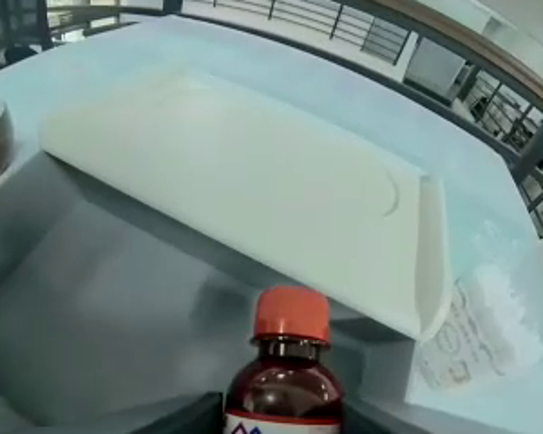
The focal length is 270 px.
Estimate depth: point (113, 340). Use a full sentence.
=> Measured from the camera, point (113, 340) is 137 mm away.
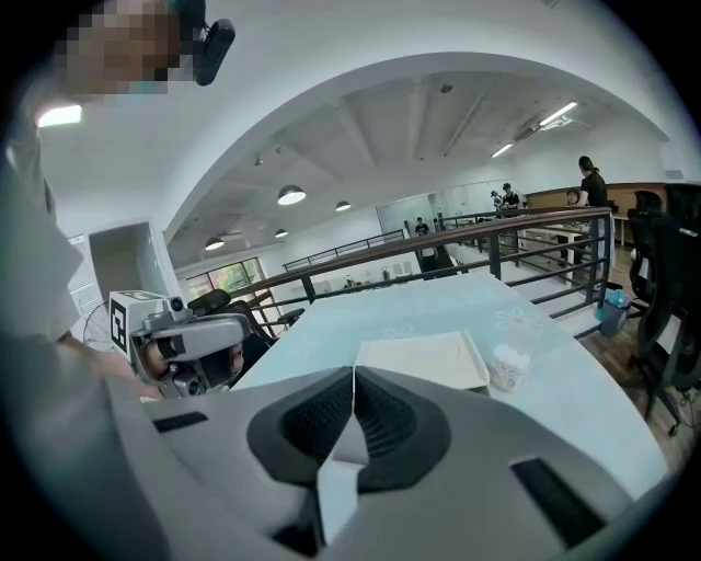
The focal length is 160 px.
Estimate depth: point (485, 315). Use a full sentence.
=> Measured from the camera, point (485, 315) is 451 mm away.
